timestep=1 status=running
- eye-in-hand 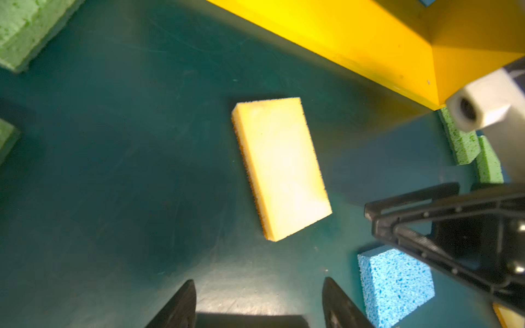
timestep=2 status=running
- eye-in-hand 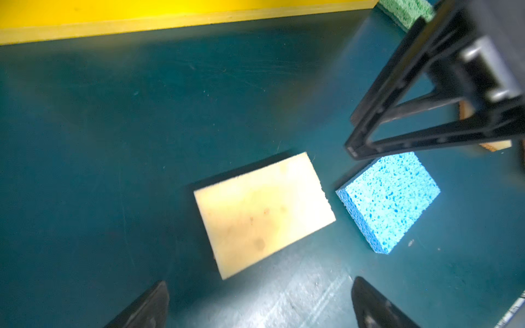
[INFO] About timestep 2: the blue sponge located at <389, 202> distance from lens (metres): 0.204
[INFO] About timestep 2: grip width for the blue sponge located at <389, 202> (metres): 0.079
